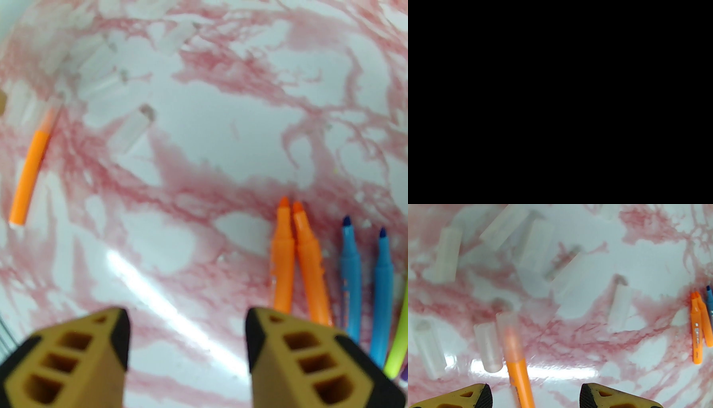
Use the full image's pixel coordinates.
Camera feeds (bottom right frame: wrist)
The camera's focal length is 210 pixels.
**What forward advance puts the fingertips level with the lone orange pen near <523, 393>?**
36 mm

